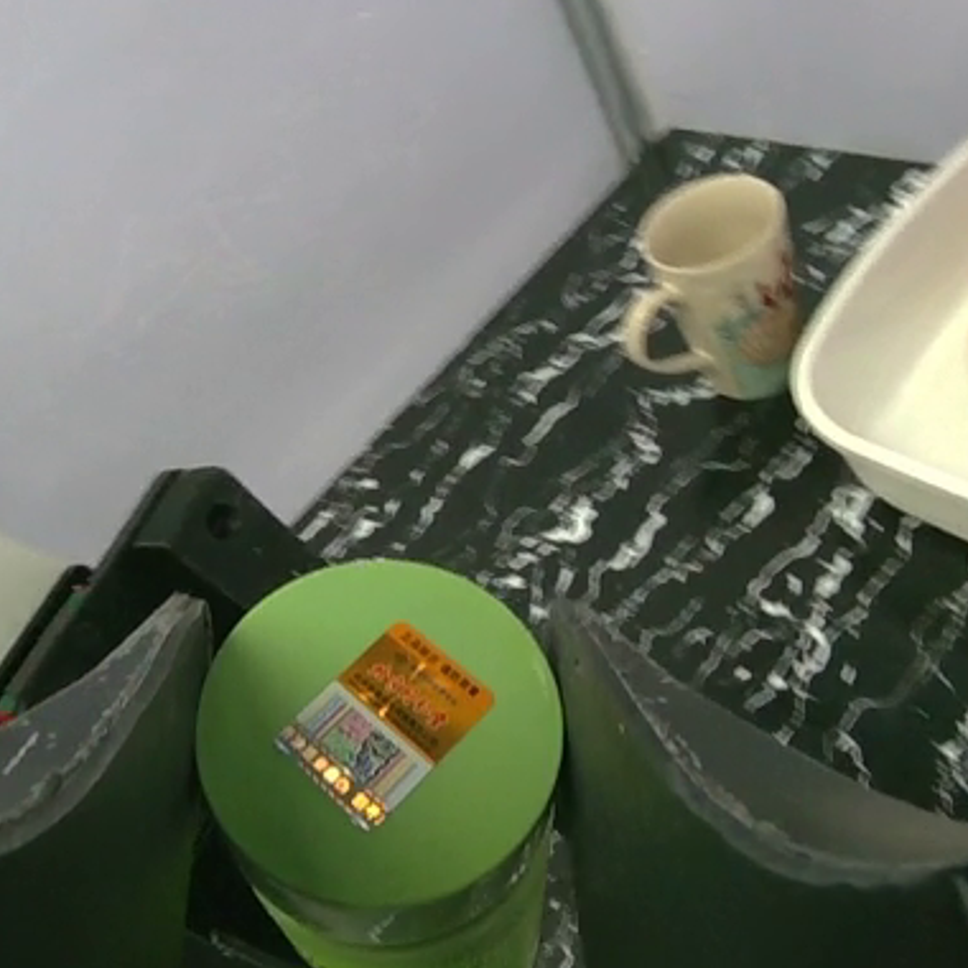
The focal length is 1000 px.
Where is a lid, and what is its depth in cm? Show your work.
Pixel: (360, 648)
Edge pixels: (379, 561), (379, 908)
Apparent size = 908 − 561 = 347 px
Real size ≈ 4.5 cm
Distance = focal length × real size / apparent size = 1000 × 4.5 / 347 = 13.0 cm
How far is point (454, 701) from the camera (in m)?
0.128
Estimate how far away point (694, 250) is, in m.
0.683
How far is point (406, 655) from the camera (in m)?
0.132
